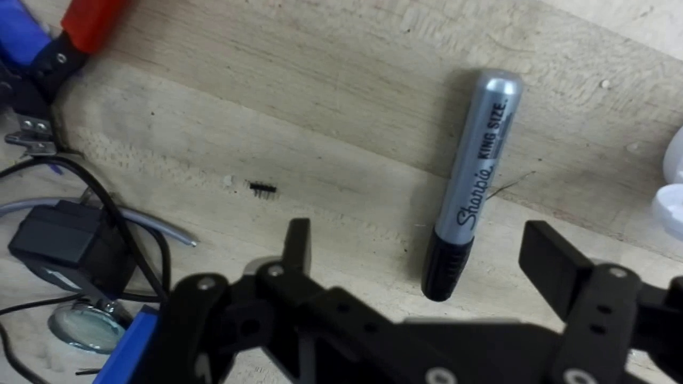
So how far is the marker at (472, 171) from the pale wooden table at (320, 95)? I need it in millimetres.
83
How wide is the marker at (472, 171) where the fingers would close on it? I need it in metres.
0.018
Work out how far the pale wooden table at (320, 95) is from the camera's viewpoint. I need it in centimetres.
19.4
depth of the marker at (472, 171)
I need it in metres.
0.188
